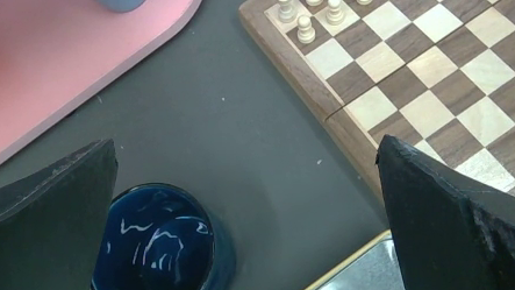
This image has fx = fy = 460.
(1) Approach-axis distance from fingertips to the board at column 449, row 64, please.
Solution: 6.8in.
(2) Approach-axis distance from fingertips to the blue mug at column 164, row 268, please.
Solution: 1.7in.
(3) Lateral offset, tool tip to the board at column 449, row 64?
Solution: 6.5in to the right.
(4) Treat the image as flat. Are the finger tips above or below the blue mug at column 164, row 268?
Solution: Above.
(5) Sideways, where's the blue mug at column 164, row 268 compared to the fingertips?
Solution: 2.5in to the left.
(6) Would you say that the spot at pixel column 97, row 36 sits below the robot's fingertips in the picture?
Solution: No.
